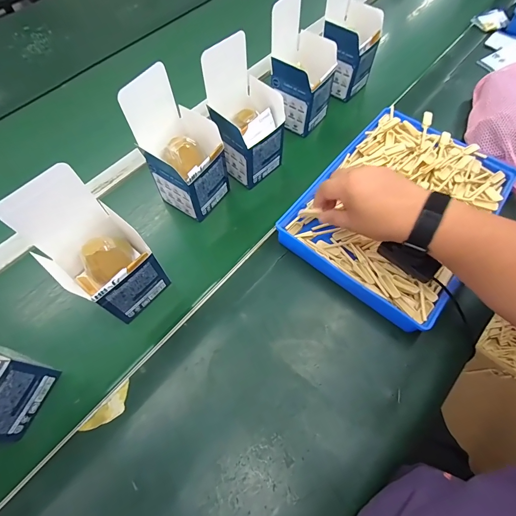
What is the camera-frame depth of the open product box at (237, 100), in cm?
46.8
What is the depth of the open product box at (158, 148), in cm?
43.8
